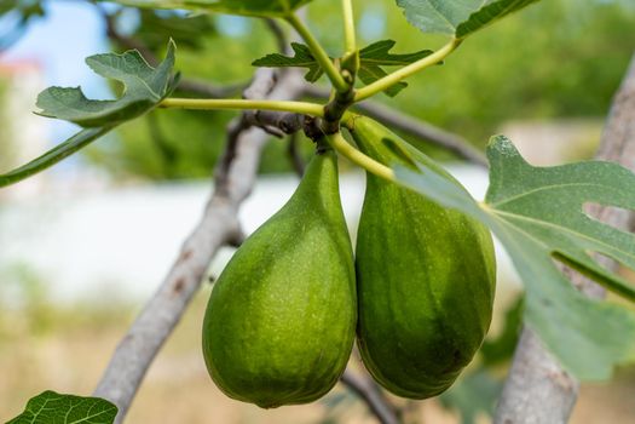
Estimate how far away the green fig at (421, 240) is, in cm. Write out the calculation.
Edges: (391, 131), (405, 398)
Real size ≈ 7.7 cm
Size in pixels = √((405 - 391)² + (398 - 131)²) = 267 px
Focal length ≈ 1490 px
Distance from the camera = focal length · real size / size in pixels = 1490 · 7.7 / 267 = 43.0 cm
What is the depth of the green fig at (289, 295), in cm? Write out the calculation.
Edges: (314, 154), (314, 401)
Real size ≈ 7.1 cm
Size in pixels = 401 - 154 = 247 px
Distance from the camera = focal length · real size / size in pixels = 1490 · 7.1 / 247 = 42.8 cm
